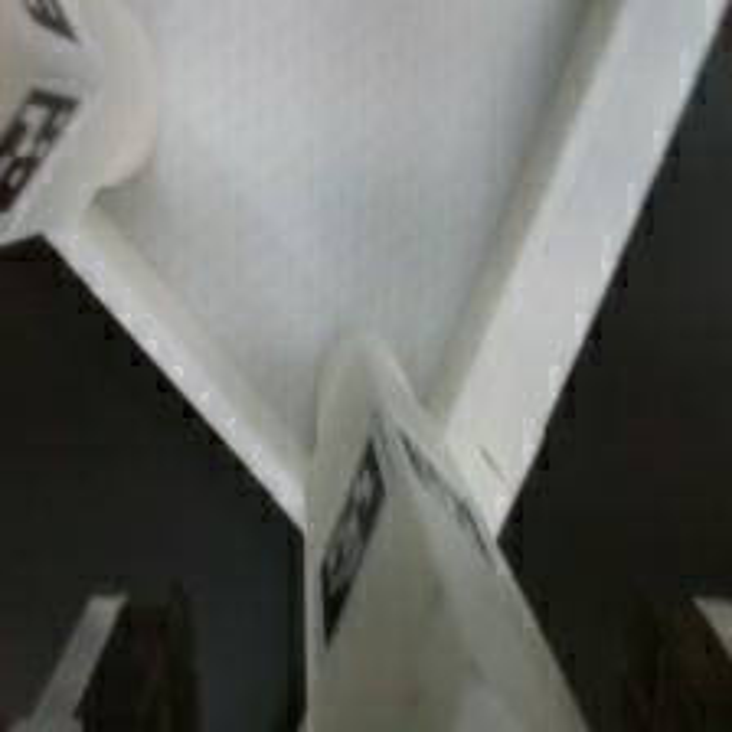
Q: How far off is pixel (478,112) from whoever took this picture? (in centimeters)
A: Approximately 18.4 cm.
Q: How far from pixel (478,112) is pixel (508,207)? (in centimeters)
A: Approximately 2.2 cm.
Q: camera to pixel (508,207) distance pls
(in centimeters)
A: Approximately 18.9 cm.
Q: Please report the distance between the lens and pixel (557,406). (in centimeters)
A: Approximately 20.3 cm.
